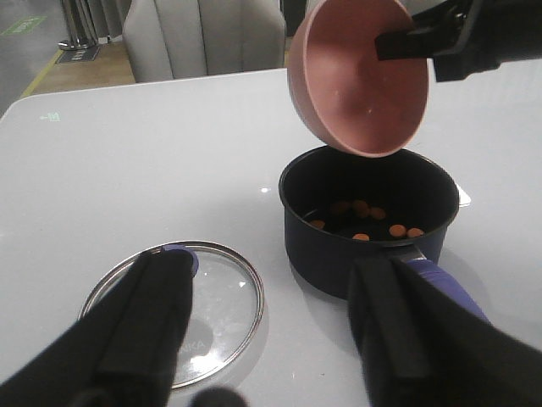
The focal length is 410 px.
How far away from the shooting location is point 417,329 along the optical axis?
8.5 centimetres

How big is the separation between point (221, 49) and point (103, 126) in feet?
2.208

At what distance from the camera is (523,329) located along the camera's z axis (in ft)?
1.185

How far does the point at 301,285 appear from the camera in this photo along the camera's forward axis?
414 mm

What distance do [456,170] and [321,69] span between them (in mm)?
304

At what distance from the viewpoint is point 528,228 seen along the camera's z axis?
46.5cm

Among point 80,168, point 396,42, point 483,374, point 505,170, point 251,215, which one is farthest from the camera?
point 80,168

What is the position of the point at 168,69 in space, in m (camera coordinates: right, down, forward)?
(-0.309, -0.344, 1.243)

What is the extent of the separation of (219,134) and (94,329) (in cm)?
61.4

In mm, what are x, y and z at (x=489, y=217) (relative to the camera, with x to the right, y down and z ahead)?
(252, 38, 483)

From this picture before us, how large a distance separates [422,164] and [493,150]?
9.66 inches

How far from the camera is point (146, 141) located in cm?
66.7

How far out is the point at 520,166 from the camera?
56.5 cm

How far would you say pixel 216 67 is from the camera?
131.0 centimetres

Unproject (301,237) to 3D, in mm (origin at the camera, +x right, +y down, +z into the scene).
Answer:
(27, 49, 384)

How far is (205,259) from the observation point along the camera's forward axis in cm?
44.9

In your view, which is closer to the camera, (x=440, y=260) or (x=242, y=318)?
(x=242, y=318)

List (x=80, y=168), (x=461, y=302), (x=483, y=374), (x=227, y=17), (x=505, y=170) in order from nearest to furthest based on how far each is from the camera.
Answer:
(x=483, y=374), (x=461, y=302), (x=505, y=170), (x=80, y=168), (x=227, y=17)

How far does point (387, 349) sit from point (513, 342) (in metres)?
0.022

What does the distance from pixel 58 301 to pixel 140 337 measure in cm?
39.3

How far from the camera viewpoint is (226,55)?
50.86 inches

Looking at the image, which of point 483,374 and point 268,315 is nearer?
point 483,374

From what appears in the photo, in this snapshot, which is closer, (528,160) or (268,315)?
(268,315)
